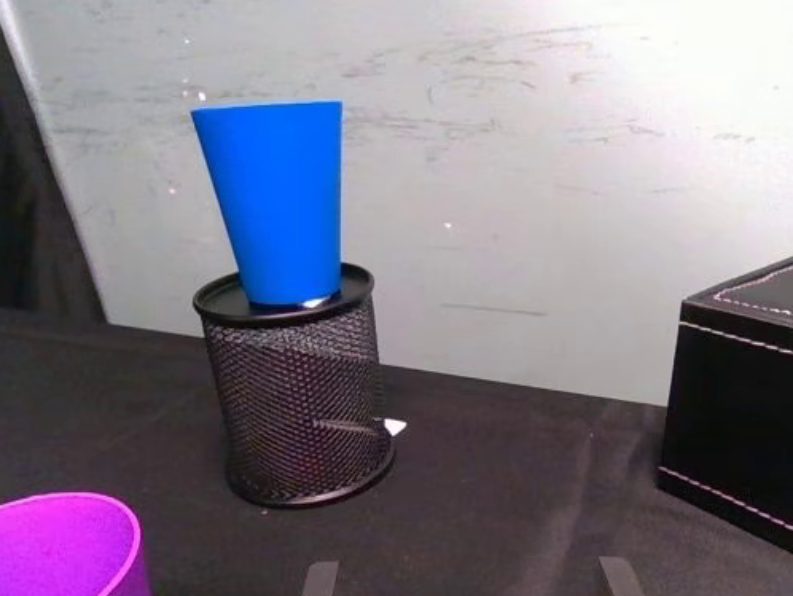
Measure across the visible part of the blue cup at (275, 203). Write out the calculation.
Physical size ≈ 5.1 cm
Opposite edges: (218, 203), (339, 203)
Size in pixels = 339 − 218 = 121 px
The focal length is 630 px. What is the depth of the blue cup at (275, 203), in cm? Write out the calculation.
Distance = focal length × physical size / size in pixels = 630 × 5.1 / 121 = 26.6 cm
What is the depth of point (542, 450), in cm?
34.0
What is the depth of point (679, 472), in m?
0.291
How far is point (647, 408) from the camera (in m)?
0.376
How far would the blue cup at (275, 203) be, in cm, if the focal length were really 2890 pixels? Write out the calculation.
Distance = focal length × physical size / size in pixels = 2890 × 5.1 / 121 = 121.8 cm
